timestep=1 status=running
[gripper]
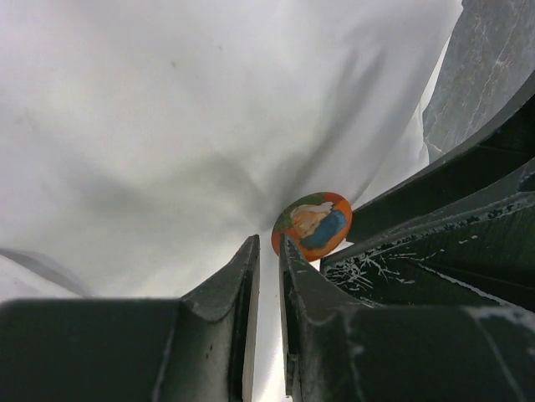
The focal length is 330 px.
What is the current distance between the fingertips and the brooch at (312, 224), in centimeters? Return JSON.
{"answer_cm": 2.3}
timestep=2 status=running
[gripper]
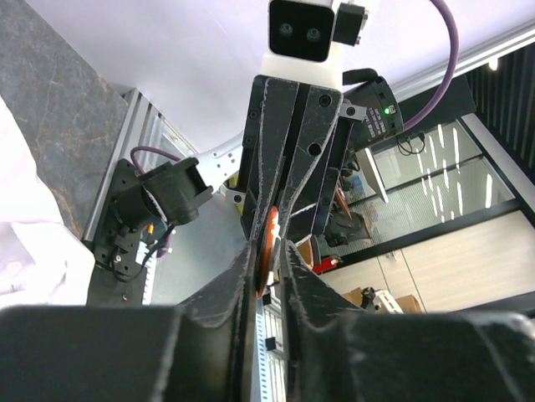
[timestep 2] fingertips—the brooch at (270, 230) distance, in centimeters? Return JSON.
{"answer_cm": 0.6}
